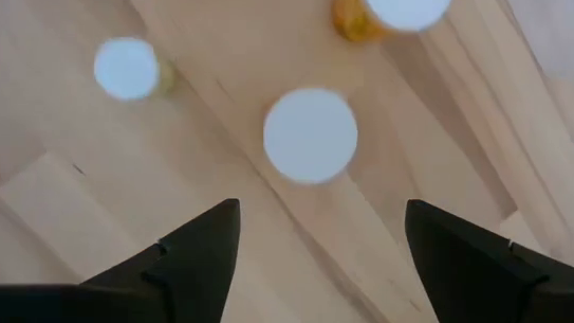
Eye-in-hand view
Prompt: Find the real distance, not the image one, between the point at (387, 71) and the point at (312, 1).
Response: 0.07m.

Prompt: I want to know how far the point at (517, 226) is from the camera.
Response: 0.26m.

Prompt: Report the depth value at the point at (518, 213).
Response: 0.26m.

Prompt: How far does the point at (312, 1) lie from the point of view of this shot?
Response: 0.21m.

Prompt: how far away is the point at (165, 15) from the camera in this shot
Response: 0.20m.

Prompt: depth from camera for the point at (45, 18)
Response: 0.19m.

